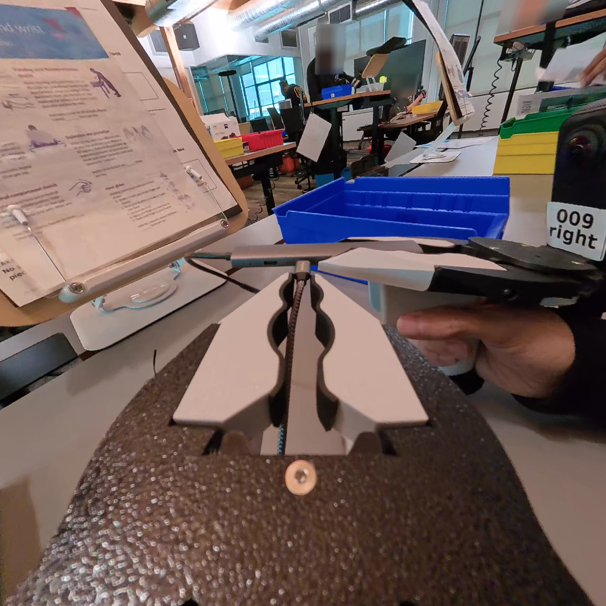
estimated 3D distance, the slim grey hub seen at (x=282, y=254) to the blue bin seen at (x=393, y=210): 39 centimetres
farther of the blue bin seen at (x=393, y=210) and the slim grey hub seen at (x=282, y=254): The blue bin
camera-to-spot at (x=419, y=412) distance: 7 centimetres
farther of the spot at (x=138, y=370) and the spot at (x=158, y=119): The spot at (x=158, y=119)
the spot at (x=269, y=395) camera distance: 7 centimetres
distance camera to the spot at (x=20, y=23): 27 centimetres
Distance (the spot at (x=20, y=23), the spot at (x=419, y=412)): 50 centimetres
